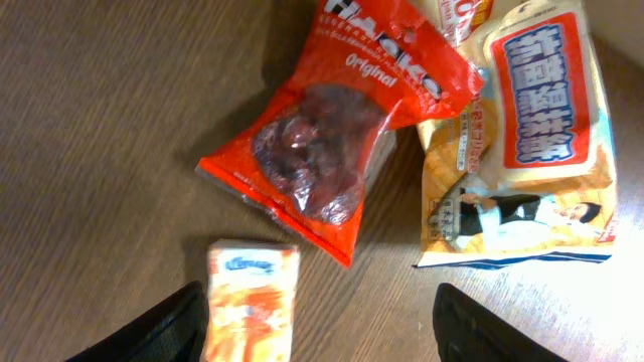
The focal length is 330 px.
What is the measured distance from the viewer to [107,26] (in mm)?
211

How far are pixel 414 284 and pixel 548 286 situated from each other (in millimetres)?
119

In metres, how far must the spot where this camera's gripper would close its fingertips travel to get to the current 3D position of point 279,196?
0.107

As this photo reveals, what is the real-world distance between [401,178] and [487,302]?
12.3 cm

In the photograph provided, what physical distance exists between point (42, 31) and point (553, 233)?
337 millimetres

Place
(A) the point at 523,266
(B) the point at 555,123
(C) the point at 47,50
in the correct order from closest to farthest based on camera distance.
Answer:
(B) the point at 555,123 < (C) the point at 47,50 < (A) the point at 523,266

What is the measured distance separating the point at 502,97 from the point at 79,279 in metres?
0.297

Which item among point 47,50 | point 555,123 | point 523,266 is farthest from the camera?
point 523,266

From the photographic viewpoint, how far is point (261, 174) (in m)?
0.195

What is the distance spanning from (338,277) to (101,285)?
16.1 cm

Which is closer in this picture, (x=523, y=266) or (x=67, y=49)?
(x=67, y=49)

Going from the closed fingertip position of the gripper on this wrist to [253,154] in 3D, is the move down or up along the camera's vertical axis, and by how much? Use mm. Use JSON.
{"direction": "up", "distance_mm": 50}

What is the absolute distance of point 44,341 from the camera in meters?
0.211

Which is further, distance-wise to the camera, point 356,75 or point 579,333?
point 579,333

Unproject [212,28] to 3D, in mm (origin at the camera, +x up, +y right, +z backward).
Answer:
(103, -72, -221)

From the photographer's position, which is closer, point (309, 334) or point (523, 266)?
point (309, 334)

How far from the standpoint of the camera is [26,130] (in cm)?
20.6

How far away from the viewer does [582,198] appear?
0.592 feet

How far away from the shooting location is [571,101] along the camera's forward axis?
0.578 ft

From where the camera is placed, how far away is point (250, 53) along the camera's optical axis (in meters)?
0.225

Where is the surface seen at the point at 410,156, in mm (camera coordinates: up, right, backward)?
(18, 68, -245)

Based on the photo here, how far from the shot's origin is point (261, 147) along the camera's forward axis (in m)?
0.195

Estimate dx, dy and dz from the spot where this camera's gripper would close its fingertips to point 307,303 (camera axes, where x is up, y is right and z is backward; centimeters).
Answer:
(-5.4, -0.8, -14.1)

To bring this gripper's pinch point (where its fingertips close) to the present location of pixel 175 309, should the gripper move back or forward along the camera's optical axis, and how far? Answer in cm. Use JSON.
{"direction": "back", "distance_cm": 2.0}

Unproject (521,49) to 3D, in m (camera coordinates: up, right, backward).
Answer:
(0.077, 0.120, -0.191)

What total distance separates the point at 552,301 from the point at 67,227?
1.207ft

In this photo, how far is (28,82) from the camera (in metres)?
0.205
